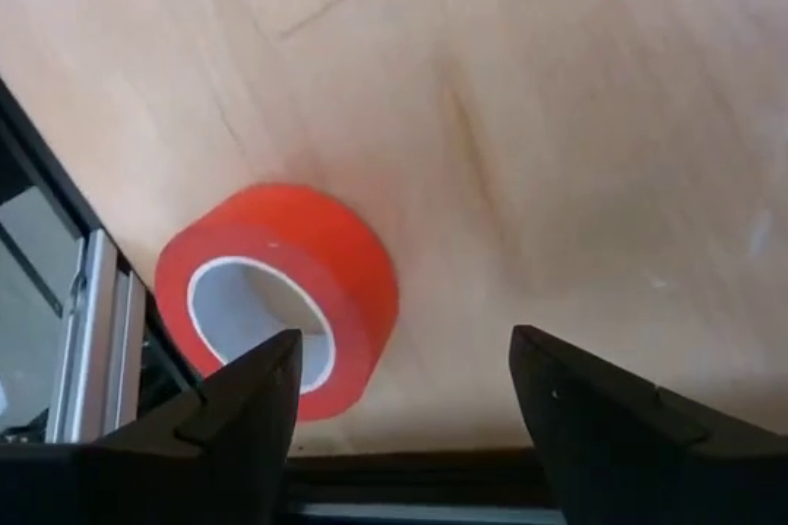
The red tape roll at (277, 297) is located 1.7 inches from the end effector's fingertips.
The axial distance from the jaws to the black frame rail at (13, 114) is 2.0 inches.
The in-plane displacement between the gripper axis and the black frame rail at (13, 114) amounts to 4.5 inches left and 1.9 inches up.
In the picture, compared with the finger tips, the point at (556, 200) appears higher.
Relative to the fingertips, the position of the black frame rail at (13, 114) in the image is higher.
